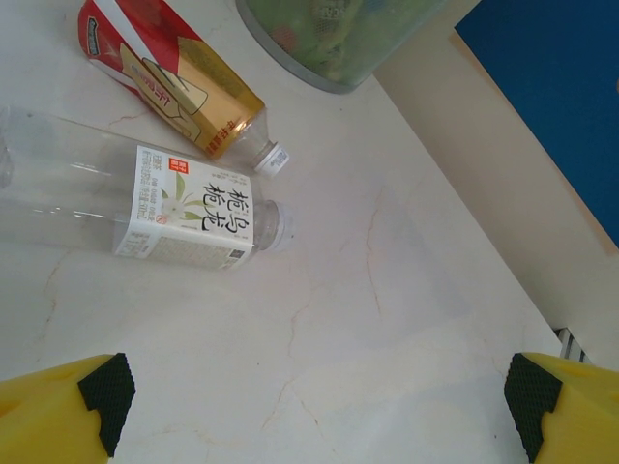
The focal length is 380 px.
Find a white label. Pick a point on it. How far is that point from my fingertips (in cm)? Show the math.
Where the fingertips would meet: at (316, 372), depth: about 9.4 cm
White label: at (191, 207), depth: about 24.0 cm
Ahead = object depth - fingertip depth = 24.0 - 9.4 = 14.6 cm
Right of the fingertips: about -7.6 cm
Down from the fingertips: about -5.0 cm
Distance = sqrt(ahead^2 + right^2 + down^2) = sqrt(14.6^2 + (-7.6)^2 + (-5.0)^2) = 17.2 cm
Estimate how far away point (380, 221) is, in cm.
44.0
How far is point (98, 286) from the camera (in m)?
0.231
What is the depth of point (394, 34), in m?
0.446
